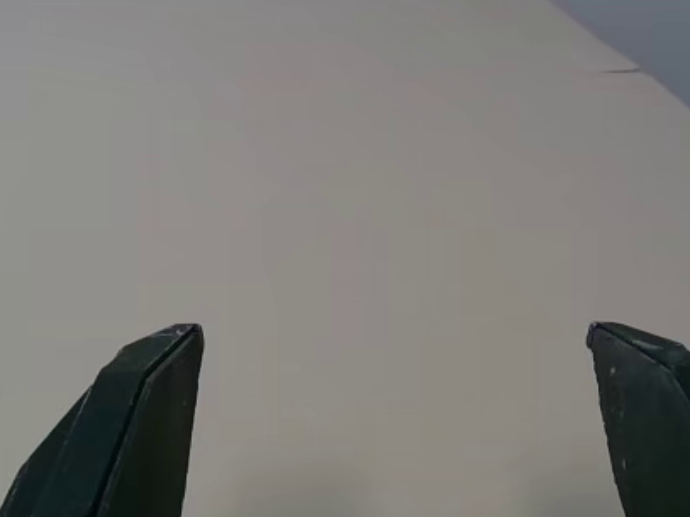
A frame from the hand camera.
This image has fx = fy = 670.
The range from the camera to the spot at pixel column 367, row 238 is 9.9 inches.
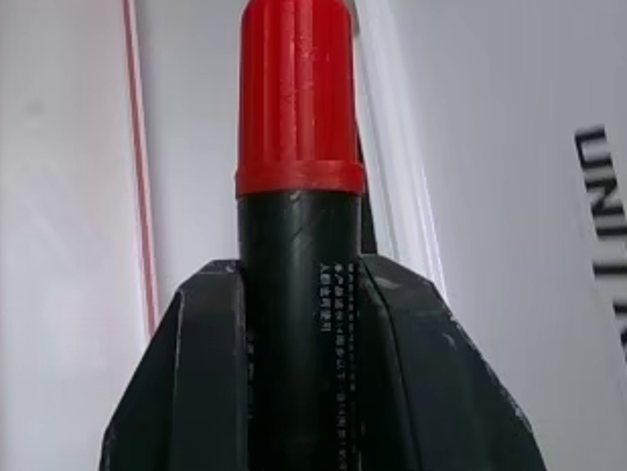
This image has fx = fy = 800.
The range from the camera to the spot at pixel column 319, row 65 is 4.6 inches.
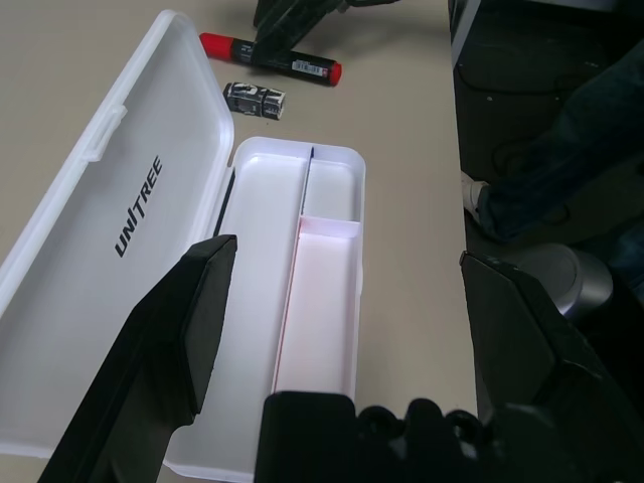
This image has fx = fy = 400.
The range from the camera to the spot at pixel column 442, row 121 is 12.3 inches.
